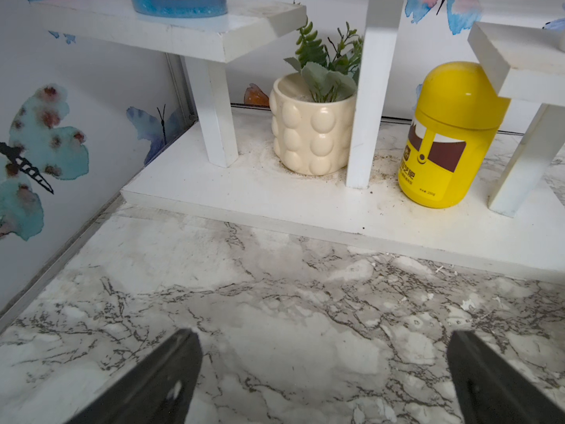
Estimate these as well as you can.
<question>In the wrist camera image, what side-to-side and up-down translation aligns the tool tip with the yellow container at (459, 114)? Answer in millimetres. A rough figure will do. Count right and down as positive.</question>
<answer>(110, -44)</answer>
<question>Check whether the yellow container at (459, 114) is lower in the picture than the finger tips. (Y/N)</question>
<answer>N</answer>
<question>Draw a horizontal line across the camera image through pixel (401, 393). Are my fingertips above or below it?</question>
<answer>above</answer>
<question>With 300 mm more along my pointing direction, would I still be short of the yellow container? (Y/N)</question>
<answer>N</answer>
